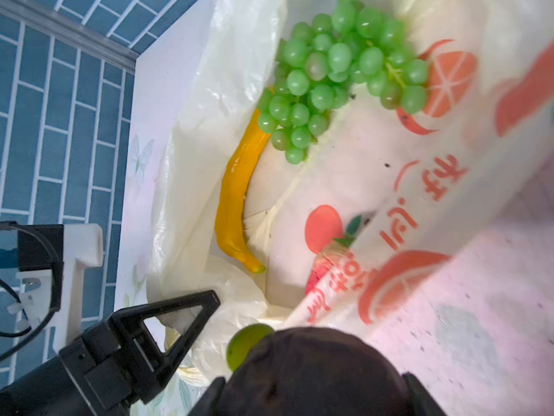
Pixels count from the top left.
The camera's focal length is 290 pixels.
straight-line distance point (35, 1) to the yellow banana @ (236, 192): 55.6 centimetres
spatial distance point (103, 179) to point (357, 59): 61.6 centimetres
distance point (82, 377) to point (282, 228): 18.6 centimetres
